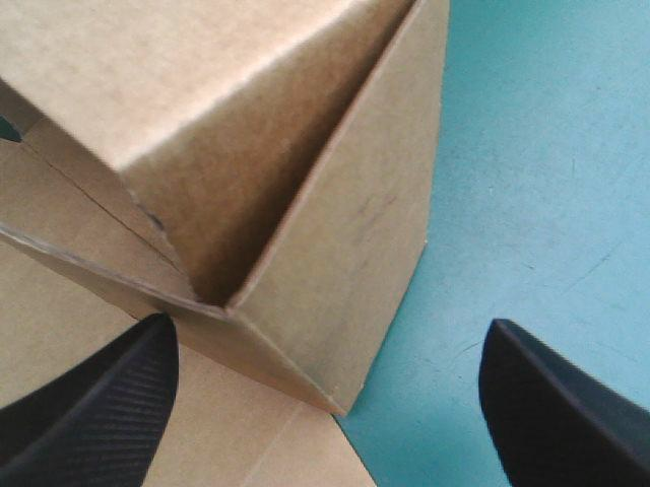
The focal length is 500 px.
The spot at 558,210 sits 27.8 centimetres from the camera.
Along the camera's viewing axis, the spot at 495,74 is 31.4 centimetres out.
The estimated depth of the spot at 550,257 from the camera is 26.9 centimetres.
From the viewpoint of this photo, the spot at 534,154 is 29.1 centimetres away.
